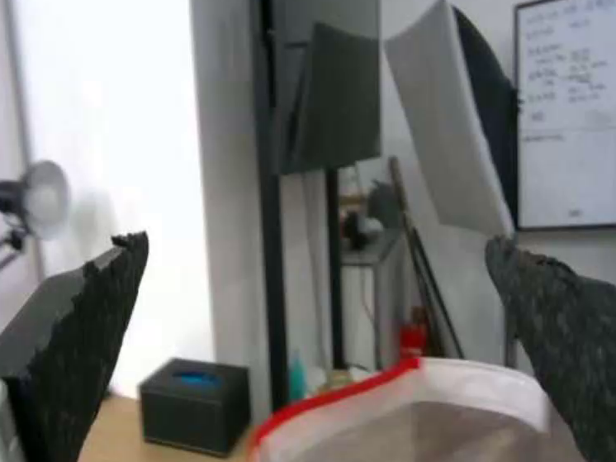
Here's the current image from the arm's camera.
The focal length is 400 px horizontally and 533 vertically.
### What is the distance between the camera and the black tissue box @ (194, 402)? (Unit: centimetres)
77.8 centimetres from the camera.

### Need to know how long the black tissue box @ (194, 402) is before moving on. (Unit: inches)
8.8 inches.

